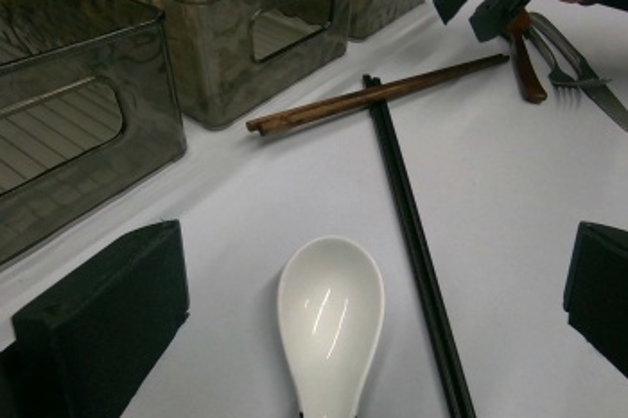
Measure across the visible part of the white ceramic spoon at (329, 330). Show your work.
Actual span ≈ 3.8 cm
Opposite edges: (280, 330), (379, 330)
Span in pixels = 379 - 280 = 99 px
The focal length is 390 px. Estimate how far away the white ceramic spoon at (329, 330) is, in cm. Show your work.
Depth = focal length * actual span / span in pixels = 390 * 3.8 / 99 = 15.0 cm
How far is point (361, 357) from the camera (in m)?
0.14
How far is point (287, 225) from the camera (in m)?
0.20
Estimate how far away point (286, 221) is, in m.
0.20
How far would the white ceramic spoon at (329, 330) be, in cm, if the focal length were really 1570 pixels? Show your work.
Depth = focal length * actual span / span in pixels = 1570 * 3.8 / 99 = 60.3 cm
